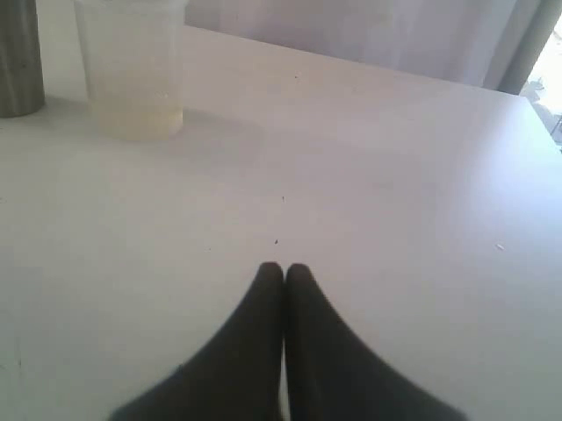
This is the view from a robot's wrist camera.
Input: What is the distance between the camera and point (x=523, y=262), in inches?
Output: 14.7 inches.
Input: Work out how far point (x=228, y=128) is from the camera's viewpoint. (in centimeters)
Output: 48.4 centimeters.
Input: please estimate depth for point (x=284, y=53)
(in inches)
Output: 27.4 inches.
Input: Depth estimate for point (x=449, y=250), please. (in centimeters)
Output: 37.2 centimeters.
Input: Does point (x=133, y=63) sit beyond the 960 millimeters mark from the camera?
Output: No.
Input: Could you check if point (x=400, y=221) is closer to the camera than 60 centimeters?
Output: Yes.
